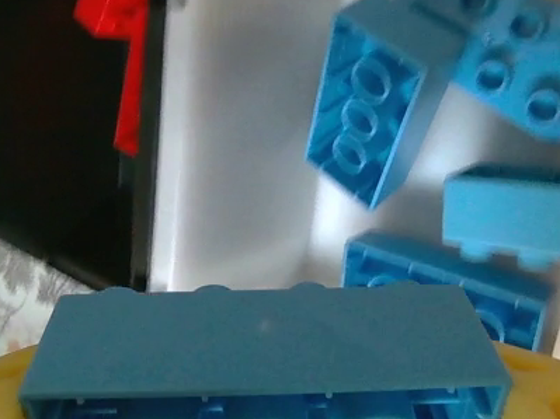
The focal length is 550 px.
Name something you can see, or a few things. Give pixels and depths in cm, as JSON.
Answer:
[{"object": "held blue brick", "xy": [265, 387], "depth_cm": 7.0}]

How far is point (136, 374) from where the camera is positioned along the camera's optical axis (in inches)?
2.83

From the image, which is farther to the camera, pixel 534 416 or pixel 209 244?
pixel 209 244

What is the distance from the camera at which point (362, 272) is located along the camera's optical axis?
7.54 inches

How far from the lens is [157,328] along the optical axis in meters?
0.08

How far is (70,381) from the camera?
7.1 centimetres

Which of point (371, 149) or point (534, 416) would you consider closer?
point (534, 416)

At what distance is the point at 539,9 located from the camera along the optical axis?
0.14m

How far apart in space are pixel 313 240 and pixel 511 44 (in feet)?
0.34

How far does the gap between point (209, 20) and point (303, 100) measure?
0.05 m

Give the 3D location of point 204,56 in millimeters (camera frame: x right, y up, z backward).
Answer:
(-21, 41, -145)

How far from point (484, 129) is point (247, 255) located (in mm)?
88

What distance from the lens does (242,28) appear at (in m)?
0.15

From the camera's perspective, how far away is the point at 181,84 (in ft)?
0.49

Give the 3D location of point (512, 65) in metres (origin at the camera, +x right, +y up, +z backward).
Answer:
(0.064, 0.040, -0.151)

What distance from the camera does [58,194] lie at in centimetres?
26.2

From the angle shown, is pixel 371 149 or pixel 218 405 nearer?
pixel 218 405

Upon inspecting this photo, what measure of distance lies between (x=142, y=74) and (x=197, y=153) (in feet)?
0.10
